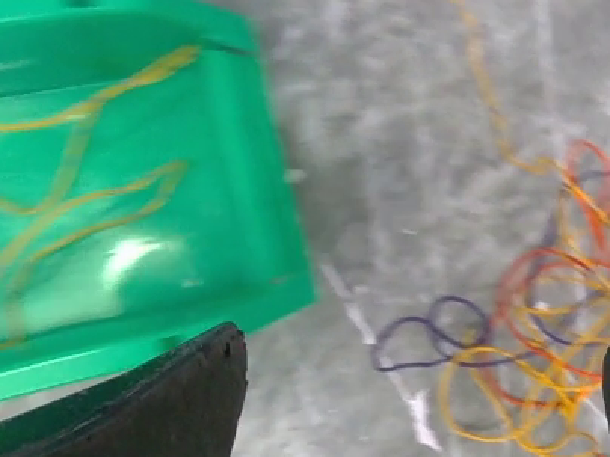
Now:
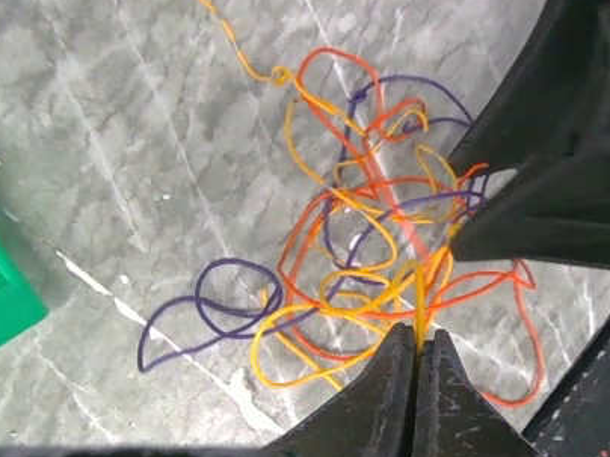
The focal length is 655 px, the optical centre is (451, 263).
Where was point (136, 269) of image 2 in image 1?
[371, 283]
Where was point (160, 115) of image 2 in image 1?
[422, 167]
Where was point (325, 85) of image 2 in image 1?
[548, 174]
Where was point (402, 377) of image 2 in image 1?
on the gripper
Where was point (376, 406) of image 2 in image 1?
on the gripper
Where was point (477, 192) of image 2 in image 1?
out of view
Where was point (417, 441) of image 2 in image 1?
on the gripper
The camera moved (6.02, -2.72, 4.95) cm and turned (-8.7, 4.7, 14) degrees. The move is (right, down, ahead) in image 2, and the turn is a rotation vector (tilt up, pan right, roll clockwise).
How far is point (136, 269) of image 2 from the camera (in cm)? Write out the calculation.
In image 1: (371, 283)
Lens distortion: small
With the camera's turn undone = (371, 283) rotated by (8.7, -4.7, -14) degrees = (311, 210)
Parallax in x = 311 - 136 = 175 px
Pixels from centre = 311 - 451 = -140 px
Depth = (focal length * move right - pixels from centre * move ahead) / parallax = (655 * 6.02 - (-140) * 4.95) / 175 = (3943.1 - (-693)) / 175 = 4636.1 / 175 = 26.5 cm
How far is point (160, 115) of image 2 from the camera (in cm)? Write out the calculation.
In image 1: (422, 167)
Lens distortion: small
With the camera's turn undone = (422, 167) rotated by (8.7, -4.7, -14) degrees = (331, 79)
Parallax in x = 331 - 160 = 171 px
Pixels from centre = 331 - 451 = -120 px
Depth = (focal length * move right - pixels from centre * move ahead) / parallax = (655 * 6.02 - (-120) * 4.95) / 171 = (3943.1 - (-594)) / 171 = 4537.1 / 171 = 26.5 cm
